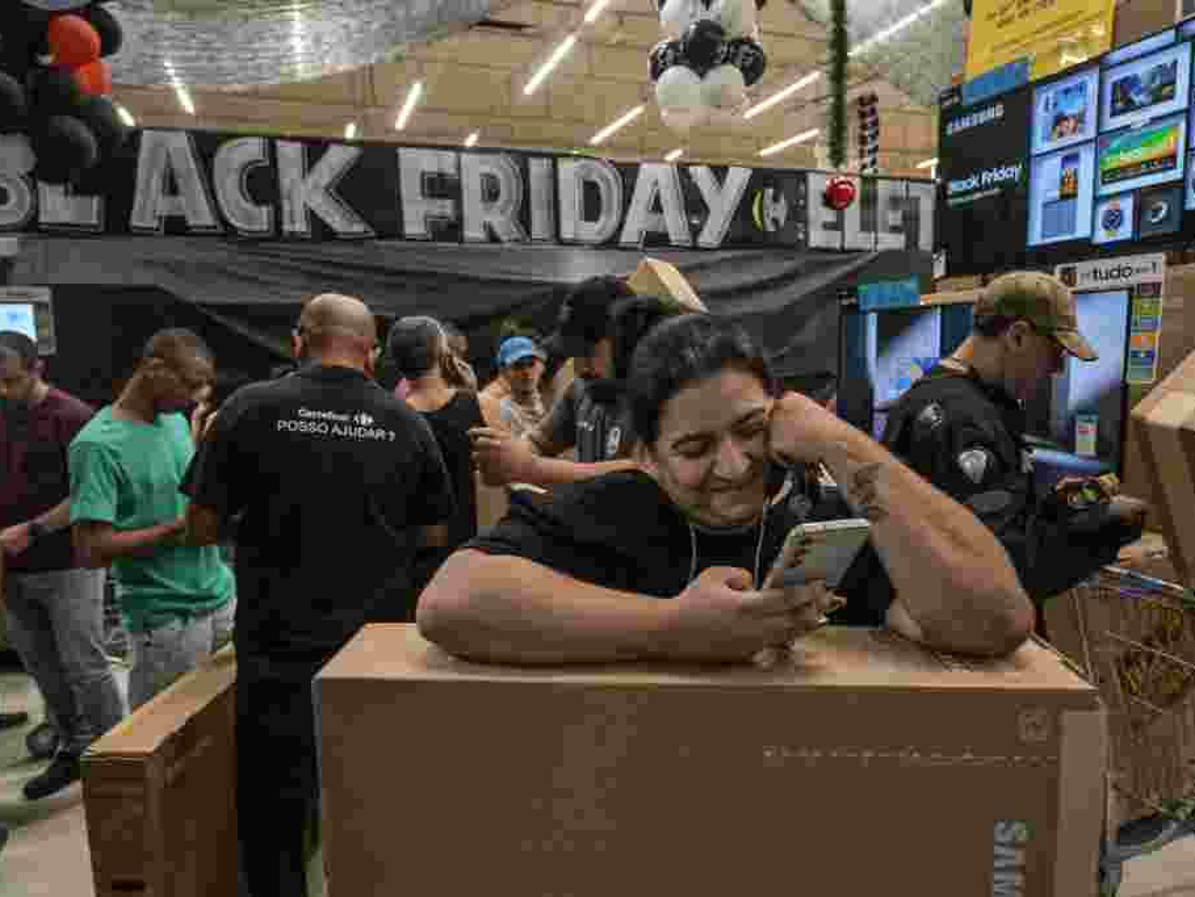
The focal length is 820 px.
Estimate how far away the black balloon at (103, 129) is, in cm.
391.7
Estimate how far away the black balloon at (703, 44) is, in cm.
365.2
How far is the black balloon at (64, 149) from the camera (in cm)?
361.7
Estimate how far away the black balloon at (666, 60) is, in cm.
387.5
